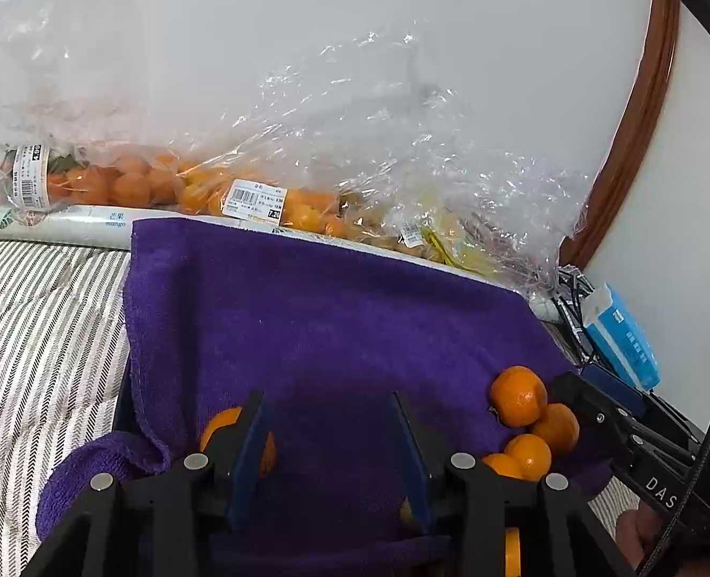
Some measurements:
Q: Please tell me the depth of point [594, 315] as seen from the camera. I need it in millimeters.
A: 352 mm.
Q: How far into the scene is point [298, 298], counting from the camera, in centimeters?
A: 23 cm.
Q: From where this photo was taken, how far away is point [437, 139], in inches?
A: 13 in.
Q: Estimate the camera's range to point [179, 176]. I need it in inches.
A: 11 in.
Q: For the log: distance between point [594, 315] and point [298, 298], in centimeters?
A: 38 cm.
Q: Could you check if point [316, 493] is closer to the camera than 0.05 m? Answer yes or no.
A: No.
